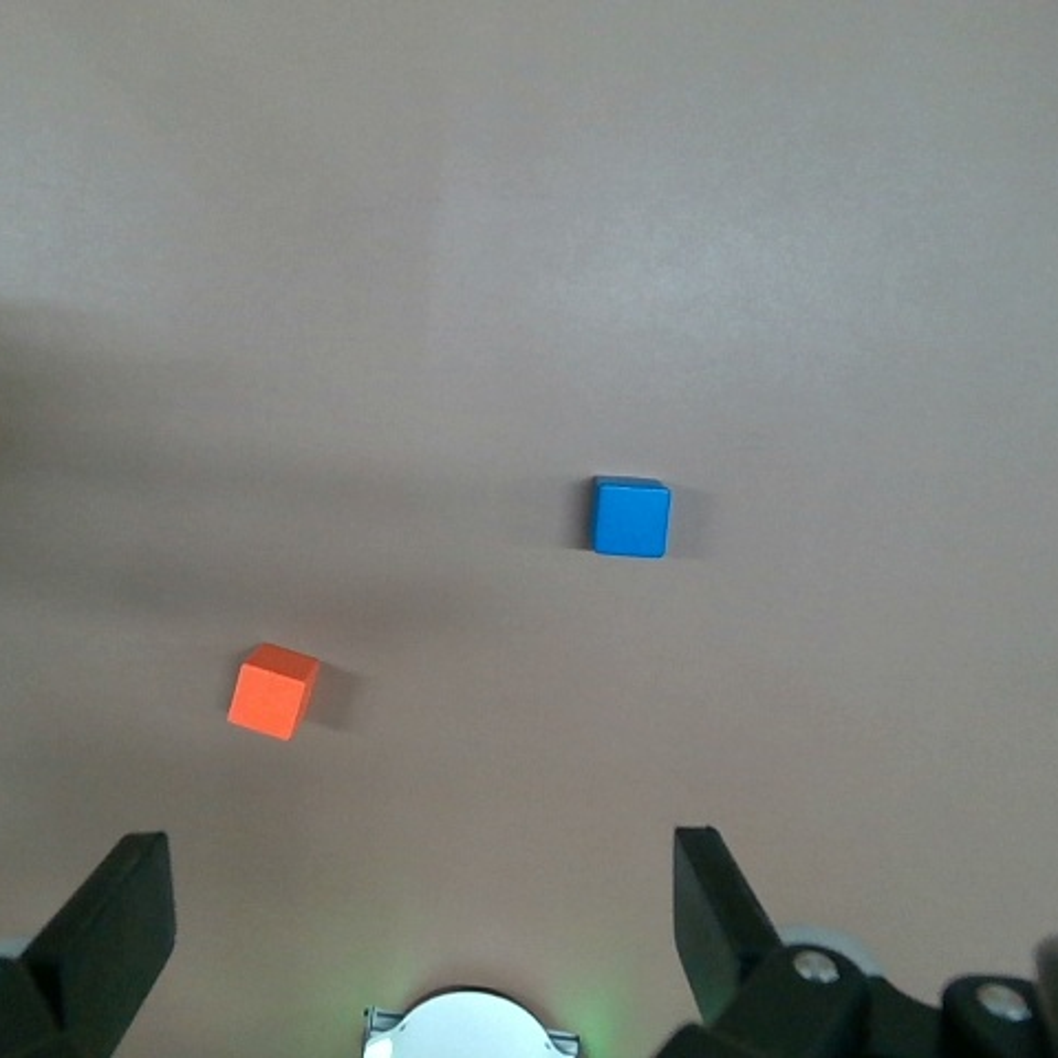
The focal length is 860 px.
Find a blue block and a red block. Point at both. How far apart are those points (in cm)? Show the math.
Blue block: pixel (629, 505), depth ≈ 59.1 cm
Red block: pixel (276, 684), depth ≈ 63.2 cm
Gap across the image ≈ 28.6 cm
Depth gap = 63.2 − 59.1 = 4.1 cm
Total distance = √(gap across the image² + depth gap²) = √(28.6² + 4.1²) = 28.9 cm
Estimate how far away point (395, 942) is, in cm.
72.5
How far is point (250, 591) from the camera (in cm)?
66.9
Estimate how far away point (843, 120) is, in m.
0.577
